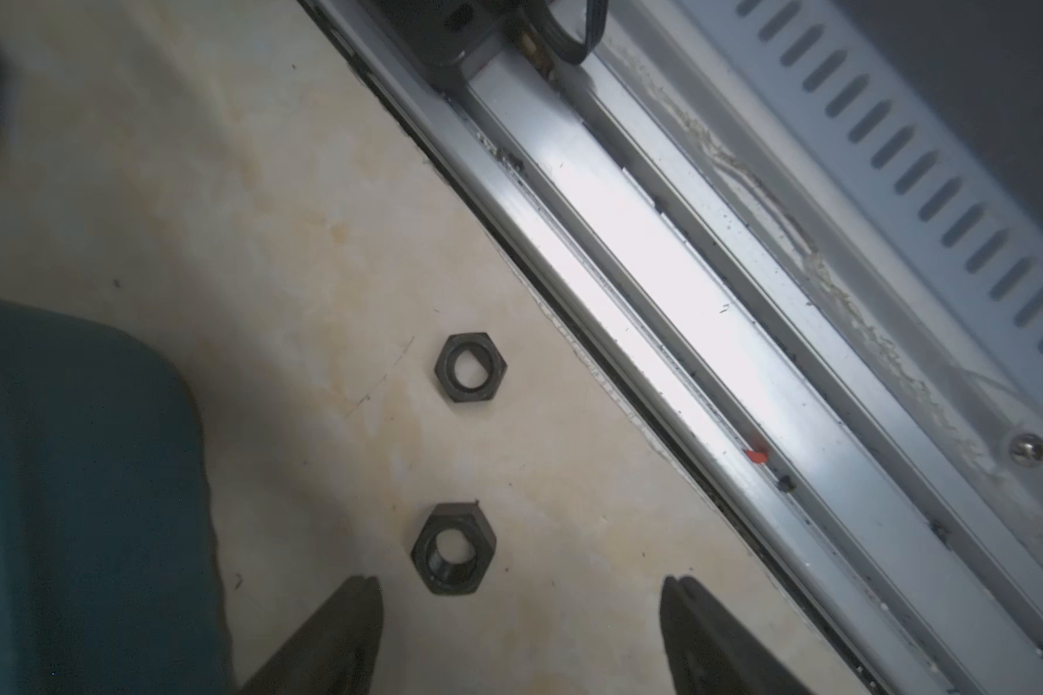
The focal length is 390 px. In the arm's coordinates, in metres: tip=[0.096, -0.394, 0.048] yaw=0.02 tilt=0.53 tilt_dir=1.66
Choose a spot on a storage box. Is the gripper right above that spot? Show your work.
Storage box: pixel (55, 448)
Going straight down, the gripper lands at: (514, 532)
Offset right in the picture ~ -0.096 m
Offset up in the picture ~ 0.034 m
Picture right, in the arm's axes = (cos(yaw), sin(yaw)) = (cos(0.02), sin(0.02)) = (1.000, 0.020)
Picture up, in the arm's axes = (-sin(yaw), cos(yaw)) = (-0.020, 1.000)
Move = offset right * picture right + offset up * picture up = -0.096 * (1.000, 0.020) + 0.034 * (-0.020, 1.000) = (-0.097, 0.032) m
Goal = tip + move = (0.096, -0.394) + (-0.097, 0.032) = (-0.001, -0.362) m
Length of the move = sqrt((-0.097)**2 + 0.032**2) = 0.102 m
Lined up (within 0.02 m)? 0.102 >= 0.02, so no
